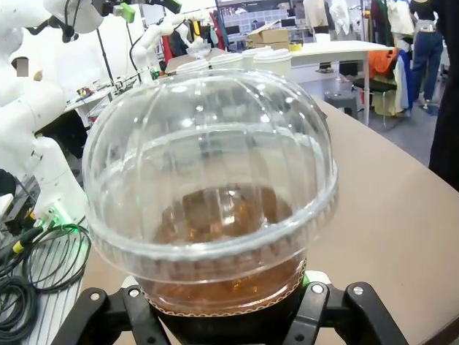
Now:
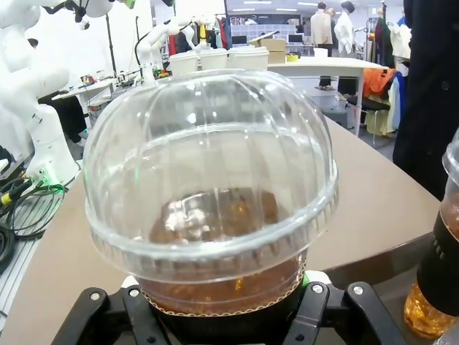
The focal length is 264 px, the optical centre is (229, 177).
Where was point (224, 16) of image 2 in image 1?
[215, 9]
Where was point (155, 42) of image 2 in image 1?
[149, 45]
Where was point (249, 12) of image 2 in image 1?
[238, 1]
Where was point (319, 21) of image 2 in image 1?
[312, 4]
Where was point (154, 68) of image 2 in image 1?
[151, 70]
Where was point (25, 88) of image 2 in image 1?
[17, 124]
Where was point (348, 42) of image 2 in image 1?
[345, 22]
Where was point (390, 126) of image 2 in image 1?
[399, 106]
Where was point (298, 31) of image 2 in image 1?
[289, 14]
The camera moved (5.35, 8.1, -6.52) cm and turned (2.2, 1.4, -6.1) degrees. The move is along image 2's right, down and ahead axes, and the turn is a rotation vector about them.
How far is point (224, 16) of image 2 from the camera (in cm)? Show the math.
Same point in image 1: (215, 9)
Lens distortion: too large to triangulate
Estimated depth ≈ 423.1 cm
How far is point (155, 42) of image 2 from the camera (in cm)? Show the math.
Same point in image 1: (149, 45)
Lens distortion: too large to triangulate
Estimated depth ≈ 208.5 cm
